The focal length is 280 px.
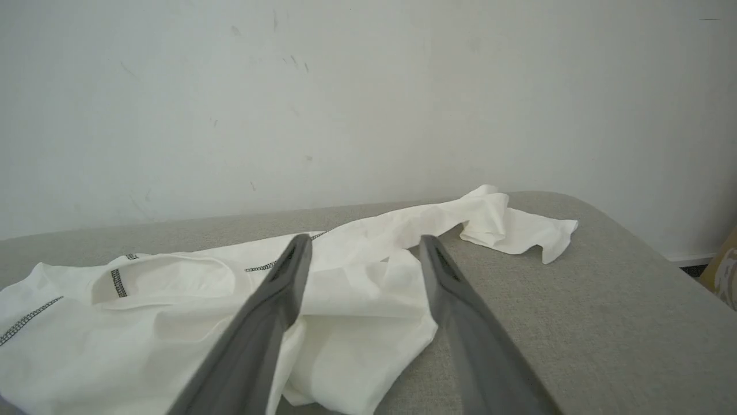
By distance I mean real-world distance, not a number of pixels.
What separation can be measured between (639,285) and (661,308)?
30 mm

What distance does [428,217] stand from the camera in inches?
13.14

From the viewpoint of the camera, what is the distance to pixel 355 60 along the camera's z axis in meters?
0.451

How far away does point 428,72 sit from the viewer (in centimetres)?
45.8

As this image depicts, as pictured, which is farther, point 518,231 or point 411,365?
point 518,231

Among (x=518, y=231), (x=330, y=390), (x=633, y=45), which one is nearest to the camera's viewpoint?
(x=330, y=390)

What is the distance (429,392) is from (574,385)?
0.097 m

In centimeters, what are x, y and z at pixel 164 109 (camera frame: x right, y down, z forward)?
(-35.0, -17.3, 49.3)

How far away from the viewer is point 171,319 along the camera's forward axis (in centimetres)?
18.5

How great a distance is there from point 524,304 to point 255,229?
13.32 inches

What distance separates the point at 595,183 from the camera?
1.812 feet

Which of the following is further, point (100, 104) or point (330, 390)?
point (100, 104)

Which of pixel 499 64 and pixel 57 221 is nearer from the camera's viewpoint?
pixel 499 64

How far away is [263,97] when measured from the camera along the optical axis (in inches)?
19.00

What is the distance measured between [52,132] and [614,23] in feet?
3.271

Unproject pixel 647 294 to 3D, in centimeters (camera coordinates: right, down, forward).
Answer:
(25.7, 7.8, 24.4)

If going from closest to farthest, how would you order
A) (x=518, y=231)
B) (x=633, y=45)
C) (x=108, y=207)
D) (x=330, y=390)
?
(x=330, y=390), (x=518, y=231), (x=633, y=45), (x=108, y=207)

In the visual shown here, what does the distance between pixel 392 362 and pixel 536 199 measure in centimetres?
36.4

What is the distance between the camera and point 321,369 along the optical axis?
201 millimetres

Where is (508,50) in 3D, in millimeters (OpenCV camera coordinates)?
(227, -247, 439)

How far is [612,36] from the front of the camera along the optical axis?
42.4 cm

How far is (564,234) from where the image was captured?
0.316 m

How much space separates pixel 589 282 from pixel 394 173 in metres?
0.354
